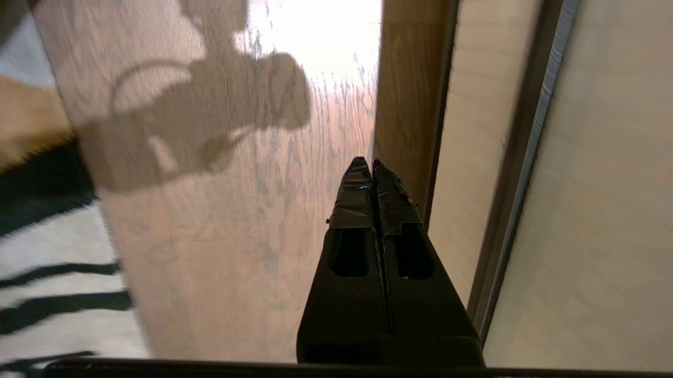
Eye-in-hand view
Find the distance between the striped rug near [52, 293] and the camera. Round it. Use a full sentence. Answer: The camera sees the striped rug near [52, 293] at a depth of 51 centimeters.
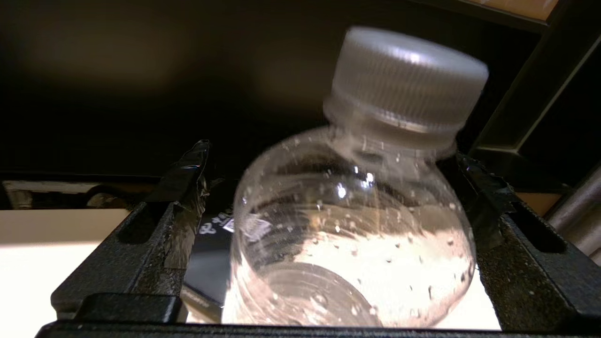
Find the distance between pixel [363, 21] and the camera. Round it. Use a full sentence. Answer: The camera sees pixel [363, 21] at a depth of 39 centimeters.
